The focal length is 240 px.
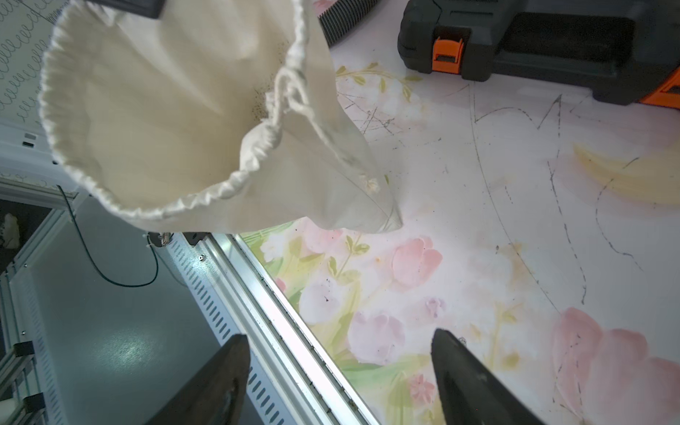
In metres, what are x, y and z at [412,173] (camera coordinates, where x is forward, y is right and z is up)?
(0.351, 0.105, 0.052)

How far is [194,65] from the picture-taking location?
143mm

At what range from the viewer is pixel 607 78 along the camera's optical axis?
257 mm

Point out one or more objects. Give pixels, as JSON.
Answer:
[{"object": "cord", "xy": [307, 111]}]

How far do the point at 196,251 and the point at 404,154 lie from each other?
0.40m

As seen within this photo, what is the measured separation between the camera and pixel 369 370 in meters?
0.32

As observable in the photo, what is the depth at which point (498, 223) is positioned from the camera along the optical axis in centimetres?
30.6

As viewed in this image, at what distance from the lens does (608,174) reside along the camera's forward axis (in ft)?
0.92

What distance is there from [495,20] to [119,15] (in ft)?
1.14

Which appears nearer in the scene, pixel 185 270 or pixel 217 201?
pixel 217 201

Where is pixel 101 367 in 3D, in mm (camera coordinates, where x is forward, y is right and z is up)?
(460, -446, -270)

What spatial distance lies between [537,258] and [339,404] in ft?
0.97

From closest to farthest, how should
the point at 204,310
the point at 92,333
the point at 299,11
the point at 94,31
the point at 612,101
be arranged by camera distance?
the point at 299,11
the point at 94,31
the point at 612,101
the point at 204,310
the point at 92,333

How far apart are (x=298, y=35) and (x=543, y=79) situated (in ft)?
1.13

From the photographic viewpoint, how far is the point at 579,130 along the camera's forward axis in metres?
0.30

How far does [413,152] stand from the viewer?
0.36m

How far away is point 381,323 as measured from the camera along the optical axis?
12.84 inches

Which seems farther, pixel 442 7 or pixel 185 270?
pixel 185 270
